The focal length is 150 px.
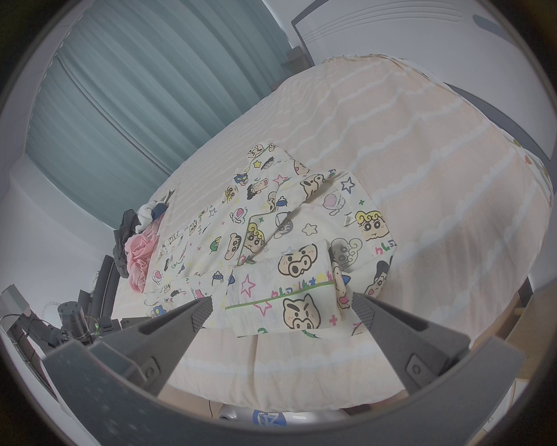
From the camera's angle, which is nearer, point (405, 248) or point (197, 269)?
point (405, 248)

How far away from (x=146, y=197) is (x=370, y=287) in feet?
7.504

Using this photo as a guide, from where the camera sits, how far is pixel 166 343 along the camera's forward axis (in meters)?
0.043

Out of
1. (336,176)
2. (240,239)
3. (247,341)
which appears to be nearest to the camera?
(247,341)

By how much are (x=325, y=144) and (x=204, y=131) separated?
1.460 metres

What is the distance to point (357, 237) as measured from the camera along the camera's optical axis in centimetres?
17.2

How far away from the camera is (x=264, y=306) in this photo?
159 mm

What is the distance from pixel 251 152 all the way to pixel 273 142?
7.8 cm

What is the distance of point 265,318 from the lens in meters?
0.157

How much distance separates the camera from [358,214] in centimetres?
18.1

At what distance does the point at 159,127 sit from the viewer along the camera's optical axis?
1.060 metres

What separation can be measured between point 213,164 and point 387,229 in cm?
68.9

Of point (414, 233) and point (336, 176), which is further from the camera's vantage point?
point (336, 176)

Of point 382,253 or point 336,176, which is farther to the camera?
point 336,176

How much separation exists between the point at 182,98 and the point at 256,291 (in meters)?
1.651

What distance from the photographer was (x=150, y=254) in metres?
0.520

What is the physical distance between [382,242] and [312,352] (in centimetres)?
14.7

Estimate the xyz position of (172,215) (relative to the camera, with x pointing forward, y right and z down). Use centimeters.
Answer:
(59.2, -47.4, -3.6)

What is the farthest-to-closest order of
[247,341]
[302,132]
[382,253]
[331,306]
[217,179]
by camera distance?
[217,179], [302,132], [247,341], [382,253], [331,306]

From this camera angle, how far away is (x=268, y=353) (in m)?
0.156

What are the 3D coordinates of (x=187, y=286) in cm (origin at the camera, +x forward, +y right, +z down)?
(26.7, -18.5, 13.0)

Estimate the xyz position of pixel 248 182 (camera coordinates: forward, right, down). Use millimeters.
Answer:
(354, -71, -99)

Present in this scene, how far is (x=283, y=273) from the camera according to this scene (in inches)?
6.43
